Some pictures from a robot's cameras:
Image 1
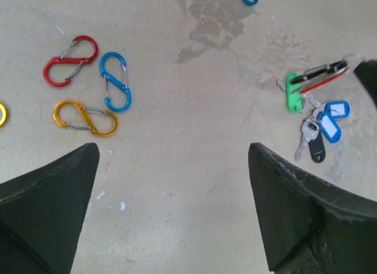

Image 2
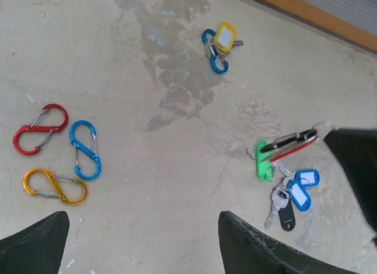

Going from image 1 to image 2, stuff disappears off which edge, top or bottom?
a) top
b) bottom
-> b
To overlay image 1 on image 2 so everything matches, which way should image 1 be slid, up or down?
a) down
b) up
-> a
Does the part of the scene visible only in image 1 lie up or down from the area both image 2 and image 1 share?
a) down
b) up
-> a
